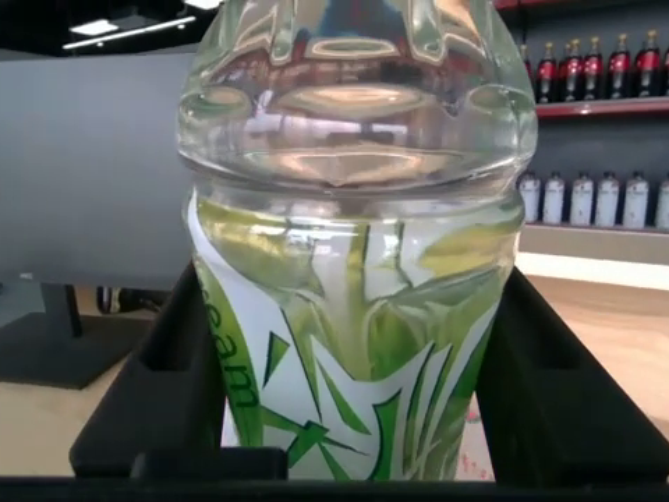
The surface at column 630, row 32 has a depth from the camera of 165 centimetres.
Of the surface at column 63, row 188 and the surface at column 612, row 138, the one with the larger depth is the surface at column 612, row 138.
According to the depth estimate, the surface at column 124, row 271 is 56 centimetres from the camera.
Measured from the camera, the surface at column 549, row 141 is 188 centimetres away.
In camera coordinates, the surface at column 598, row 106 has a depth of 165 centimetres.
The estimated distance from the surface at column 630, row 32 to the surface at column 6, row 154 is 194 centimetres.
